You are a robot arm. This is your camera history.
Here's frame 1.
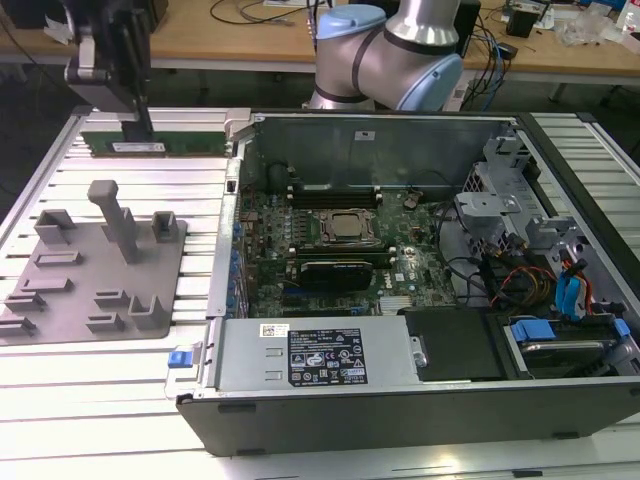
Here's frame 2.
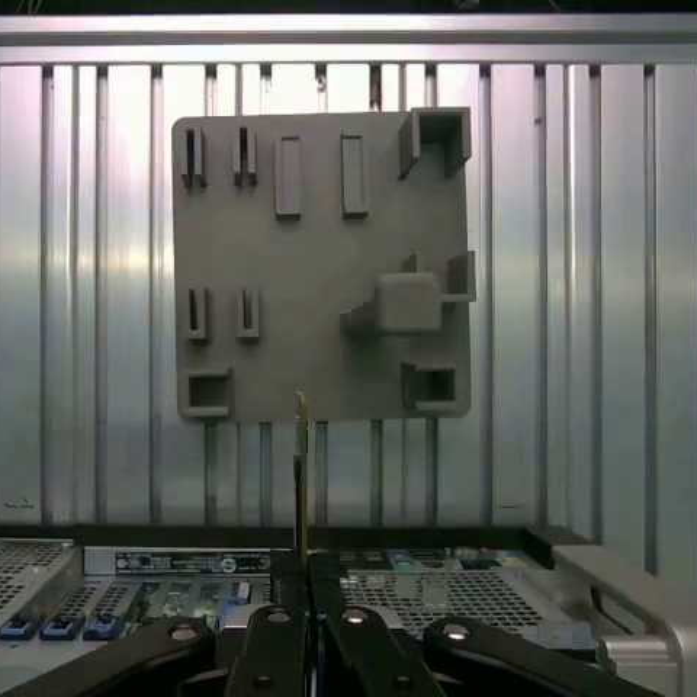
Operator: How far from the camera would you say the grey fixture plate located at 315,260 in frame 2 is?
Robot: about 40.7 centimetres
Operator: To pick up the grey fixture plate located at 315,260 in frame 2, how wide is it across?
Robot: about 20.1 centimetres
